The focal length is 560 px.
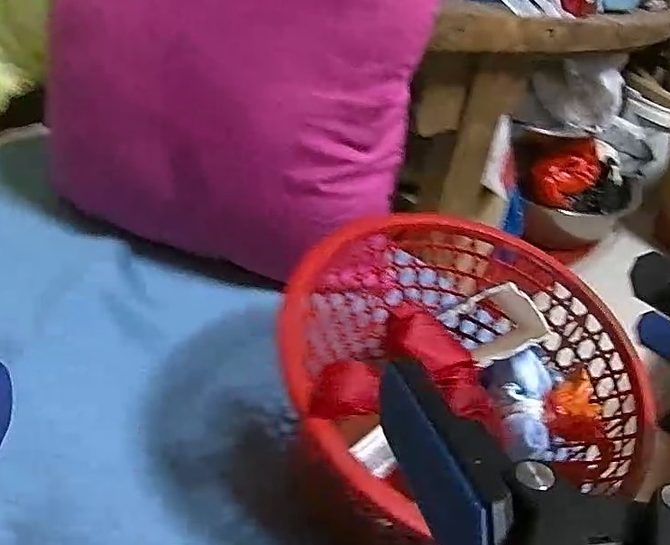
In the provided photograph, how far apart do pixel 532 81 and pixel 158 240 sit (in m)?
1.03

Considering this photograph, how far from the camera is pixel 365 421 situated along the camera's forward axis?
0.866 feet

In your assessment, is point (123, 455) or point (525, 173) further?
point (525, 173)

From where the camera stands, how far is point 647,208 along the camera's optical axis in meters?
1.64

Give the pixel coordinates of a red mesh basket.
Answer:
(616, 364)

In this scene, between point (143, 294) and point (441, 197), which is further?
point (441, 197)

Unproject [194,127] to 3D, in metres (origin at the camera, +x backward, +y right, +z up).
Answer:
(-0.403, -0.106, 0.111)

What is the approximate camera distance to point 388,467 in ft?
0.85

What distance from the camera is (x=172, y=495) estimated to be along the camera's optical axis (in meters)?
0.33

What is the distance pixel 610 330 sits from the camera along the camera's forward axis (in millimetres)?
347

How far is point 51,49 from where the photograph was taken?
17.19 inches

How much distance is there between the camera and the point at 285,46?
366mm

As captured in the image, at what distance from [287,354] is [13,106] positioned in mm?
763

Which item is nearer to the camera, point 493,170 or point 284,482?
point 284,482

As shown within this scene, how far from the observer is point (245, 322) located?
46.4 centimetres

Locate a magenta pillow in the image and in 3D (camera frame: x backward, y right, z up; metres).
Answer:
(237, 46), at (-0.371, -0.065, 0.162)

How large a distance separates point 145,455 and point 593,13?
3.052 feet

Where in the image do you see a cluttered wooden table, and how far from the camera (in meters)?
(552, 30), 0.637 meters

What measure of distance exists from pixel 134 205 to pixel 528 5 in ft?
1.73

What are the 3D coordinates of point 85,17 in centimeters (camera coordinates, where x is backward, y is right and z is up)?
(-39.8, -20.4, 21.7)
